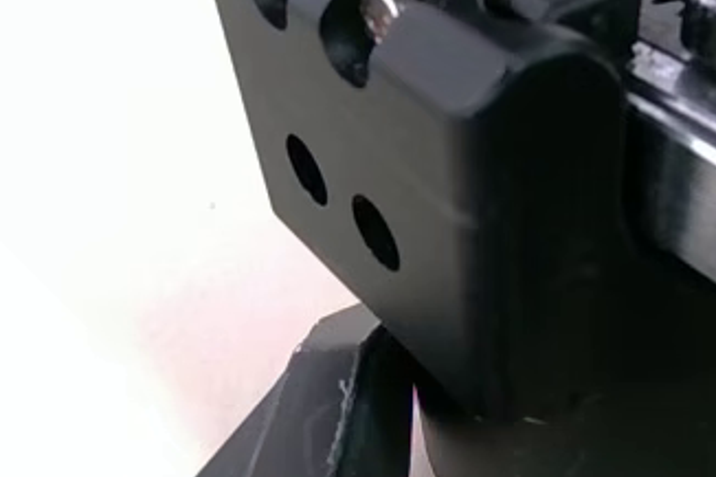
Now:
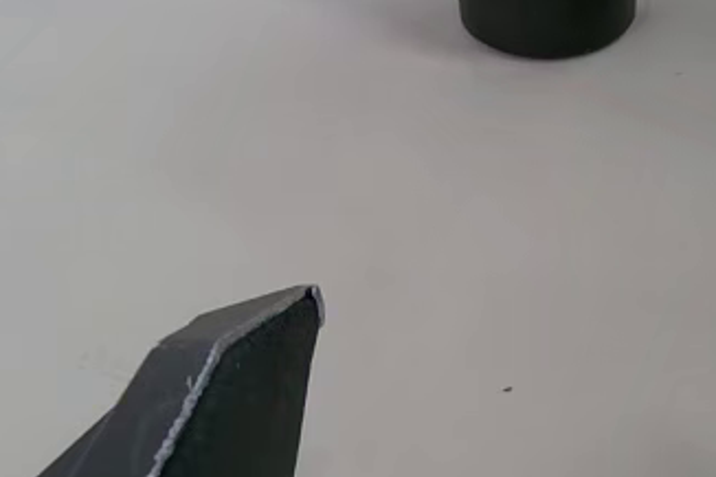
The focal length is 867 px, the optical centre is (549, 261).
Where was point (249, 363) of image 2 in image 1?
on the gripper
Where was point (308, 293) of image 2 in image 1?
on the gripper
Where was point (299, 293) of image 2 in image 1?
on the gripper
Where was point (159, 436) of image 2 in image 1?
on the gripper
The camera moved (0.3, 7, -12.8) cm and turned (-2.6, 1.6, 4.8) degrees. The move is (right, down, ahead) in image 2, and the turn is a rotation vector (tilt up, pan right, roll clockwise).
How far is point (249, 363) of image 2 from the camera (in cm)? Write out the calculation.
Same point in image 1: it moves with the camera, so can't triangulate
Estimated depth ~ 8.0 cm
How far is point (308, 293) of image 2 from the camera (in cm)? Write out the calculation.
Same point in image 1: it moves with the camera, so can't triangulate
Estimated depth ~ 10.1 cm
